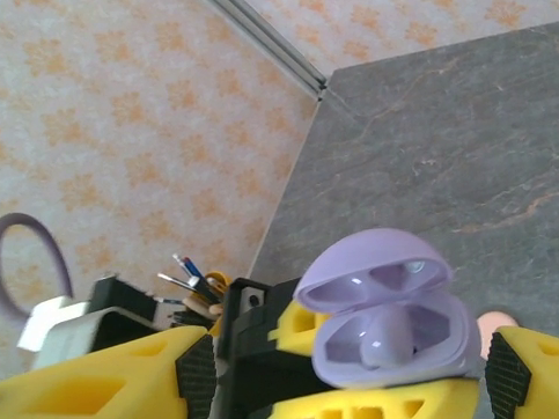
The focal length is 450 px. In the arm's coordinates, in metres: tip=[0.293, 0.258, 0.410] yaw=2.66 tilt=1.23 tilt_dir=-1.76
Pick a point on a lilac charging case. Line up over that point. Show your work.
Lilac charging case: at (396, 330)
Where the gripper would land: (463, 393)
Gap right in the picture: about -0.008 m
Gap up in the picture: about 0.014 m
Picture right, in the arm's axes = (cos(yaw), sin(yaw)) = (cos(2.66), sin(2.66)) = (-0.886, 0.463)
Picture up, in the arm's axes = (-sin(yaw), cos(yaw)) = (-0.463, -0.886)
Move = gap right * picture right + gap up * picture up = -0.008 * (-0.886, 0.463) + 0.014 * (-0.463, -0.886) = (0.001, -0.016) m
Goal = tip + move = (0.293, 0.258) + (0.001, -0.016) = (0.294, 0.242) m
Length of the move = sqrt(0.001^2 + (-0.016)^2) = 0.016 m
Lined up before moving (within 0.02 m)? 0.016 < 0.02, so yes
